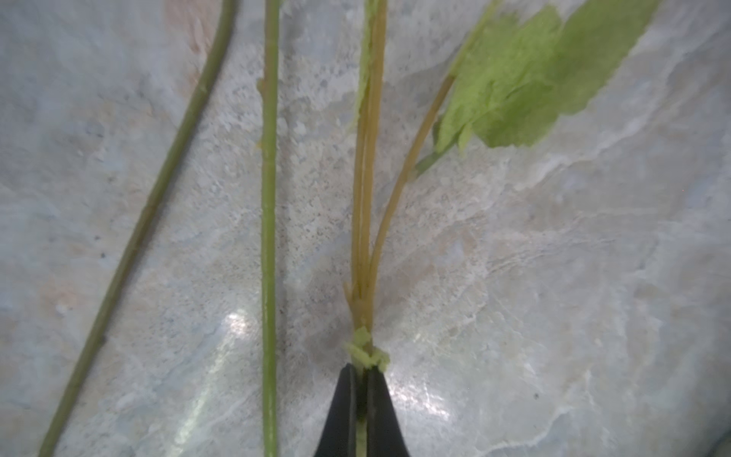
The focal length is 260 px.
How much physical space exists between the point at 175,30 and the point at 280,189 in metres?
0.064

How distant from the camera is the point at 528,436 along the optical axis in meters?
0.123

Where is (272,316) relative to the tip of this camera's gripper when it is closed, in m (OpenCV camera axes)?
(-0.035, -0.020, 0.010)

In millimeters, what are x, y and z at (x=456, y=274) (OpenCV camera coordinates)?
(43, 17, 112)

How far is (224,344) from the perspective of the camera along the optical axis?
0.105m

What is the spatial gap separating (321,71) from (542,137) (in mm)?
97

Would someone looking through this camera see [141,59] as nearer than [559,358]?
Yes

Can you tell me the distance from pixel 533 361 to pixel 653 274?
0.070 metres

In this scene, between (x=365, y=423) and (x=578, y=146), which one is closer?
(x=365, y=423)

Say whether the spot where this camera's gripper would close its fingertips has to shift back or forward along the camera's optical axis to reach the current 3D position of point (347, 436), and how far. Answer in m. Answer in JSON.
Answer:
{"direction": "back", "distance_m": 0.031}

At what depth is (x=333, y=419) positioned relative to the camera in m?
0.068

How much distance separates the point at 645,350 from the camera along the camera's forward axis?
12.5cm

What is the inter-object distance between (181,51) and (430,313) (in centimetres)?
13.7

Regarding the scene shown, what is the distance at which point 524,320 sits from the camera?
0.385 feet

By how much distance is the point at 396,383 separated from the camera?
114 millimetres

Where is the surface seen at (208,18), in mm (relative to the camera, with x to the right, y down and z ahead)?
(-55, -74, 94)

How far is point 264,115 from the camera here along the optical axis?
0.320ft

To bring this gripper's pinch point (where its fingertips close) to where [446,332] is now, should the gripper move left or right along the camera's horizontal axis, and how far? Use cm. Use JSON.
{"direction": "right", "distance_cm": 4.0}

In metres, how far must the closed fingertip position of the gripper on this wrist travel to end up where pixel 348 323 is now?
0.022

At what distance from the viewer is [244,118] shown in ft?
0.321

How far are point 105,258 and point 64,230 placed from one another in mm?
17

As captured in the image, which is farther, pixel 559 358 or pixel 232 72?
pixel 559 358

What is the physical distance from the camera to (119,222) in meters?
0.097

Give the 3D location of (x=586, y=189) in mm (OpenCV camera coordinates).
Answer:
(102, -19, 114)

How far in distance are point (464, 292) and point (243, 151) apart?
107 mm
